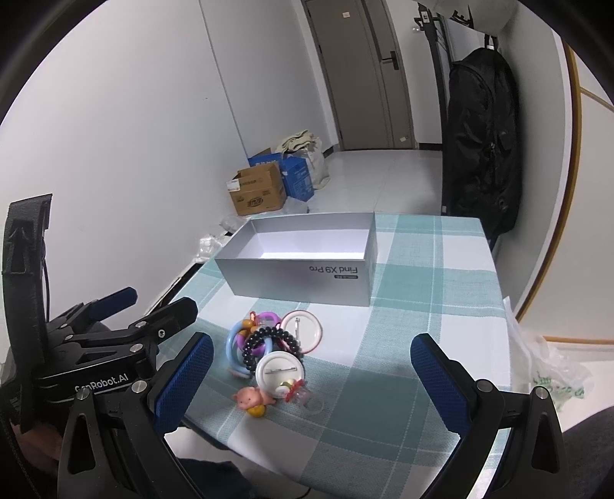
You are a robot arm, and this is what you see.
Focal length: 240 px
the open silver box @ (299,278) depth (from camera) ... 249 millimeters
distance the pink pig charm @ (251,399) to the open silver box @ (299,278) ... 131 millimeters
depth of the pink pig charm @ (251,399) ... 170 millimeters
